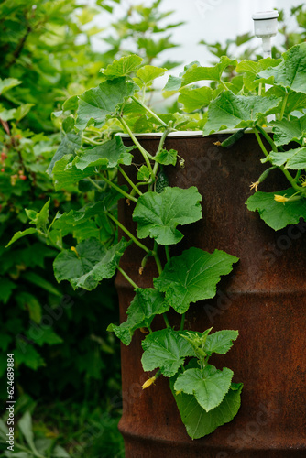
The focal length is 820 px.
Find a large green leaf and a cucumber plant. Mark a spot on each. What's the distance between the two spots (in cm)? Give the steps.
Large green leaf: pixel (193, 277), depth: about 153.3 cm
Cucumber plant: pixel (156, 223), depth: about 152.7 cm
Gap in the image plane: about 12.2 cm
Depth gap = 153.3 - 152.7 = 0.6 cm
Straight-line distance = sqrt(gap in the image plane^2 + depth gap^2) = sqrt(12.2^2 + 0.6^2) = 12.2 cm
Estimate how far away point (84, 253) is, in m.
1.644
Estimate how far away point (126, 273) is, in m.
1.671
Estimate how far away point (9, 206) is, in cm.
204.3
